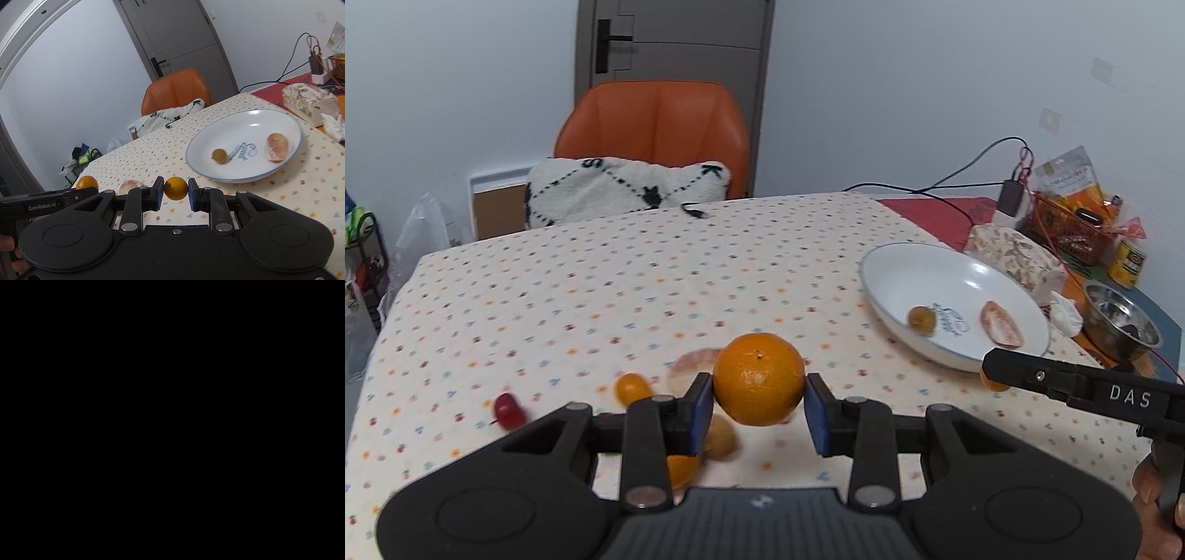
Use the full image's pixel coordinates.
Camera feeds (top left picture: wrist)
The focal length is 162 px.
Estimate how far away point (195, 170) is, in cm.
23.6
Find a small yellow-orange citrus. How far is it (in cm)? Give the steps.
Pixel: (175, 188)
Endpoints: (175, 176), (175, 200)
Size in the image = 200 - 176 = 24 px
Actual size ≈ 2.0 cm
Distance from the camera = focal length * actual size / size in the image = 162 * 2.0 / 24 = 13.5 cm
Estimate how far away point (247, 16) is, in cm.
83.0
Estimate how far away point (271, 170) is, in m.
0.166
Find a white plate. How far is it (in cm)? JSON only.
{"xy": [280, 120], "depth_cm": 25.9}
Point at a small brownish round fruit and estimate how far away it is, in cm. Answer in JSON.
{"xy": [219, 156], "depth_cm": 26.7}
